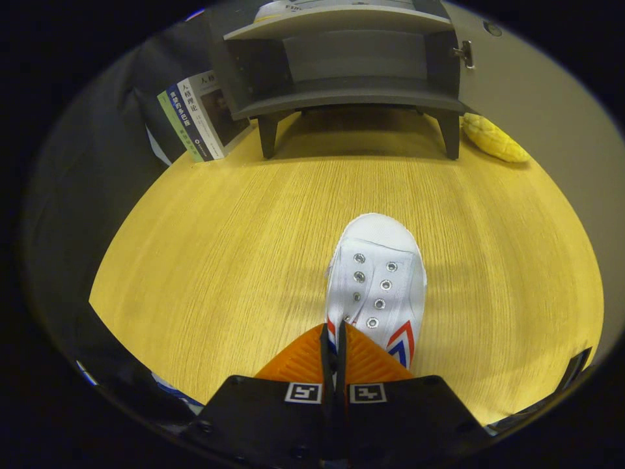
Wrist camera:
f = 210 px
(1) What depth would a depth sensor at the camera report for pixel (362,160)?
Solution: 307 mm
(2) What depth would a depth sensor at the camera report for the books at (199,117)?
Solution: 336 mm
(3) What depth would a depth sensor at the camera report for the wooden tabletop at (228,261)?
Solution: 256 mm
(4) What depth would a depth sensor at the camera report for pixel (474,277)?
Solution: 170 mm
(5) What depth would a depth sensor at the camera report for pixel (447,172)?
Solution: 258 mm
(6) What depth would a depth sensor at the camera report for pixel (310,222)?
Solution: 259 mm
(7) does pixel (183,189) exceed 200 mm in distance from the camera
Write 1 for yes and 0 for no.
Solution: 1
